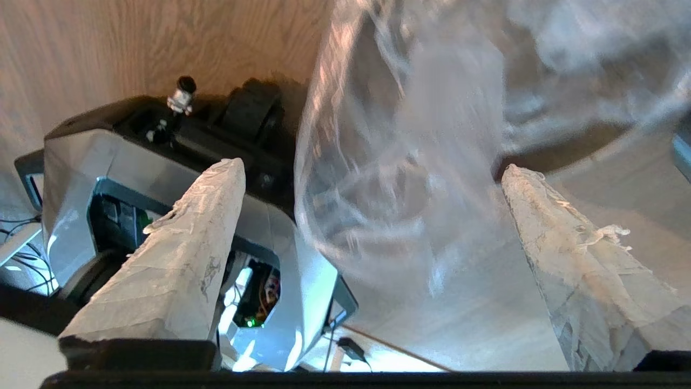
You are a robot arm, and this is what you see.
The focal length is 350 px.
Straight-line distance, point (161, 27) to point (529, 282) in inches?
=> 34.0
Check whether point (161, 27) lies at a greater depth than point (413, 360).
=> no
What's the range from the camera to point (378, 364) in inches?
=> 47.7
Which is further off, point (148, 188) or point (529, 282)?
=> point (529, 282)
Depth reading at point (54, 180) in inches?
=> 19.2
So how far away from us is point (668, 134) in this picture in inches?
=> 19.1
